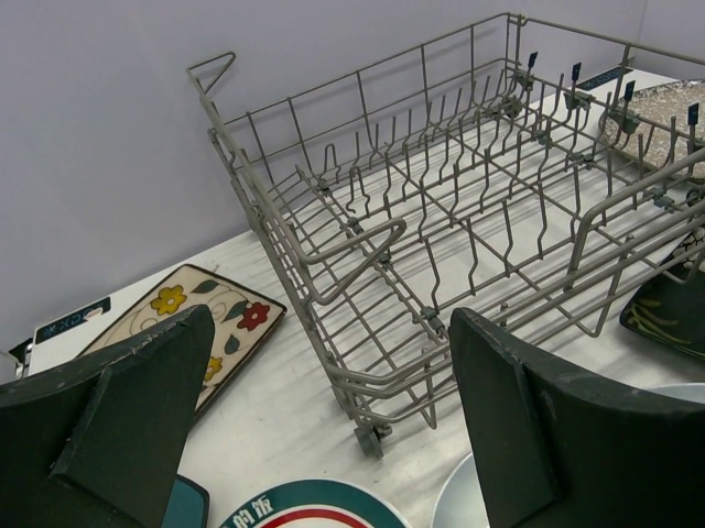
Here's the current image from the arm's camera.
<question>In terms of distance to the camera, which is greater: the spot at (402, 358) or the spot at (110, 287)?</question>
<answer>The spot at (110, 287)</answer>
<question>Depth ordering question: the spot at (247, 19) in front of the spot at (502, 54) relative to the camera? (yes/no)</question>
<answer>Yes</answer>
<question>How far off is the spot at (394, 262) from whoever took this picture?</question>
<answer>54 cm</answer>
<question>Estimate the distance that separates the spot at (394, 262) and the spot at (299, 306).</question>
<answer>24 cm</answer>
